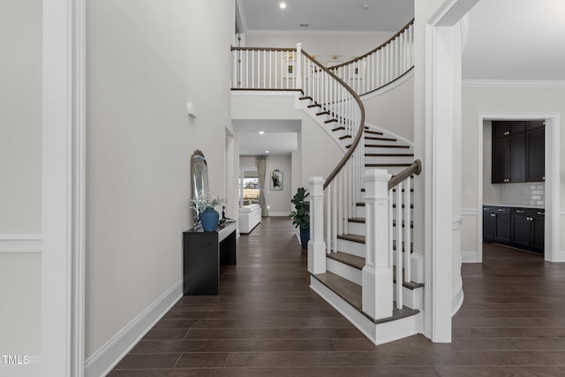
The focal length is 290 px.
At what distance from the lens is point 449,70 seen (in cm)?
211

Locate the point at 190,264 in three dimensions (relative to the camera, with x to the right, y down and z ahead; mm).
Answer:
(-929, 764, 2920)

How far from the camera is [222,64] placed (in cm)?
480

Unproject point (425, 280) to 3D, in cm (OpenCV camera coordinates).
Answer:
(105, 67, 212)

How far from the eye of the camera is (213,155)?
4.15 meters

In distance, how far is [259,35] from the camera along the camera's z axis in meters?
9.08

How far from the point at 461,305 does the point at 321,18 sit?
27.2 feet

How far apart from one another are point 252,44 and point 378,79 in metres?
4.72

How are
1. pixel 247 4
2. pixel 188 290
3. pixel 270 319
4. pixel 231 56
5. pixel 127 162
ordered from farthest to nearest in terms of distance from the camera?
pixel 247 4 > pixel 231 56 > pixel 188 290 > pixel 270 319 > pixel 127 162

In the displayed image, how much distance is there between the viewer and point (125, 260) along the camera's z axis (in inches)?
75.2

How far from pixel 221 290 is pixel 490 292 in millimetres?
2838

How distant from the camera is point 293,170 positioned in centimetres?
984

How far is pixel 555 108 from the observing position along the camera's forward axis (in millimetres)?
4586

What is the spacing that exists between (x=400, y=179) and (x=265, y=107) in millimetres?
4151

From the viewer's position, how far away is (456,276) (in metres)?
2.69

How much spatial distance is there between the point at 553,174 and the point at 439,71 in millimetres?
3983

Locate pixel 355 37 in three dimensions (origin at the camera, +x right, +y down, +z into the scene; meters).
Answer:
(2.31, -4.78, 9.20)

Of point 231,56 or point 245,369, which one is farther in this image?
point 231,56

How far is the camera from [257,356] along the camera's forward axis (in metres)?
1.87

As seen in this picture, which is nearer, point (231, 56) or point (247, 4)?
point (231, 56)

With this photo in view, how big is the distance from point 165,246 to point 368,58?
229 inches

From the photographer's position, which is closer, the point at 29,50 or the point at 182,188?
the point at 29,50

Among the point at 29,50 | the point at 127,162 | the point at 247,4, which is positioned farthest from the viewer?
the point at 247,4
